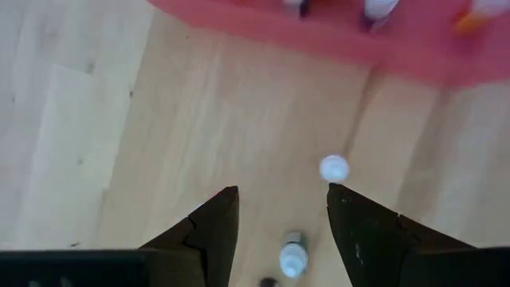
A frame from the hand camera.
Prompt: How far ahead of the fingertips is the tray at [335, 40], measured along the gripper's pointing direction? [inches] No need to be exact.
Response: 4 in.

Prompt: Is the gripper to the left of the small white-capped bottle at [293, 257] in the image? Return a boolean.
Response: True

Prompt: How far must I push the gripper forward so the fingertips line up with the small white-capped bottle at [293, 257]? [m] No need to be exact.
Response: 0.05 m.

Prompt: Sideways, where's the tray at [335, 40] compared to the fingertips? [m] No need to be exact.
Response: Right 0.05 m.

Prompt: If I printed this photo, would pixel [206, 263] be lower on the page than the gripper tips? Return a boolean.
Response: True.

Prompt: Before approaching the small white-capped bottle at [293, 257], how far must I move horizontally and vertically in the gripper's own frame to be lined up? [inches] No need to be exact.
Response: Right 1 in / down 3 in.

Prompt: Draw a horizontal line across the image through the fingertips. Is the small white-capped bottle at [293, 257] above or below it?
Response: Below.

